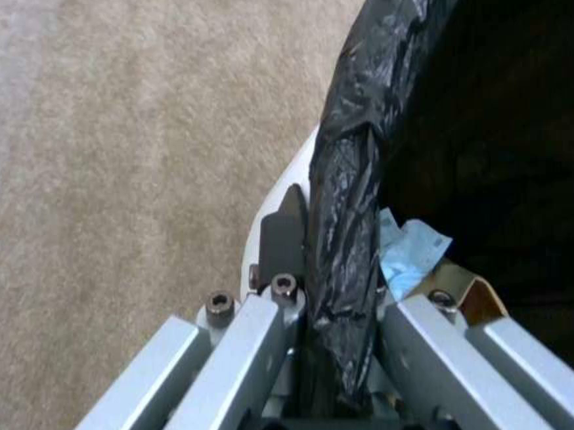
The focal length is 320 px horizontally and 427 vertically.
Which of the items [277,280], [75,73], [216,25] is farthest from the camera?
[216,25]

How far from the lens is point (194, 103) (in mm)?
425

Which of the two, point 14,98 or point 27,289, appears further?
point 14,98

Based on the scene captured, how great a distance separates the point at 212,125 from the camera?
1.387ft

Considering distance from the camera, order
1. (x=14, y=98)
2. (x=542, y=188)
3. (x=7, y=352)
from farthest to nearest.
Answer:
1. (x=14, y=98)
2. (x=7, y=352)
3. (x=542, y=188)

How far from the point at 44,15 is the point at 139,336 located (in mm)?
340

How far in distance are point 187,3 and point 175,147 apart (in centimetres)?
19.9

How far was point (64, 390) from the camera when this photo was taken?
0.28 m

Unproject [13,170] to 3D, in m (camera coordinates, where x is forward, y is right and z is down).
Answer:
(0.327, -0.290, -0.036)

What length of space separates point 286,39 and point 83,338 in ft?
1.39

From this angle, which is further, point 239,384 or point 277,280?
point 277,280

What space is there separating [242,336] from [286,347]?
1.9 centimetres

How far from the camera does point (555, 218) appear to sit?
0.628 feet

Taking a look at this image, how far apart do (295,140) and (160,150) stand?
0.18 metres

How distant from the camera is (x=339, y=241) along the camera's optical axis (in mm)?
88

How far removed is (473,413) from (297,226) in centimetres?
6.2

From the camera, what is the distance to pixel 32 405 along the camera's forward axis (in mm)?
273

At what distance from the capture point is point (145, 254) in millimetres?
343

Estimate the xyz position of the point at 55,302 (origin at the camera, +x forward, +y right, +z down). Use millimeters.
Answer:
(302, -225, 64)

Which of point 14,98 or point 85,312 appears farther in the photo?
point 14,98

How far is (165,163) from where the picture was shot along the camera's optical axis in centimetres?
38.4

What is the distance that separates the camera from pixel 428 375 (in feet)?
0.25

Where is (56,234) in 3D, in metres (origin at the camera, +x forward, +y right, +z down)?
(0.321, -0.238, 0.015)
